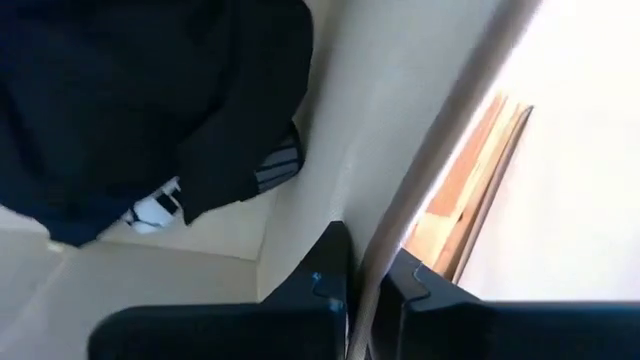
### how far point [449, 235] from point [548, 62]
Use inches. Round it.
Just about 8 inches.

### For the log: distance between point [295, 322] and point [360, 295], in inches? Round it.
2 inches

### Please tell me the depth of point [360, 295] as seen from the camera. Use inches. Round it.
About 3 inches.

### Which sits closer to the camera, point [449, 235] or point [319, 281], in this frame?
Point [319, 281].

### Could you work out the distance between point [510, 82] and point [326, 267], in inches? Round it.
Around 12 inches, point to point.

